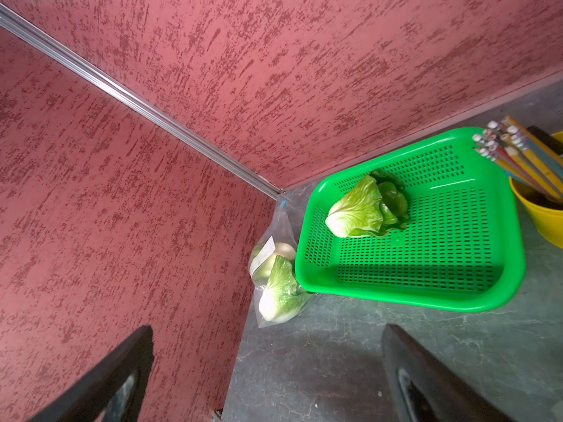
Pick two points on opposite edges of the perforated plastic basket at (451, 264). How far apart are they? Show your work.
Actual size ≈ 26.7 cm
Edges: (390, 152), (417, 305)
Size in the image = √((417 - 390)² + (305 - 152)²) = 155 px
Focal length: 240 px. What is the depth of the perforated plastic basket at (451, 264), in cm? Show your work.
Depth = focal length · actual size / size in the image = 240 · 26.7 / 155 = 41.3 cm
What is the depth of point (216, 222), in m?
0.848
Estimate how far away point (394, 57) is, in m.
0.449
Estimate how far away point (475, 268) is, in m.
0.365
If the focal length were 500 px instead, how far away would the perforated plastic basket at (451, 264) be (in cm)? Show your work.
Depth = focal length · actual size / size in the image = 500 · 26.7 / 155 = 86.1 cm
